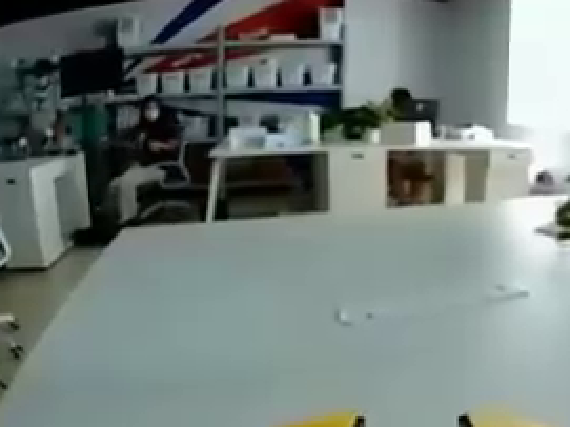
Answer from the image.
1. For this photo, is the surface at column 486, row 232 or the surface at column 457, row 150 closer to the camera?
surface at column 486, row 232
2. Which is farther away in this picture, the surface at column 120, row 51 or the surface at column 141, row 64?
surface at column 141, row 64
3. is the surface at column 165, row 80 closer than 10 m to the camera
Yep
4. Quick one: depth of the surface at column 87, row 240? Report lengths in meters. Just the number.
3.88
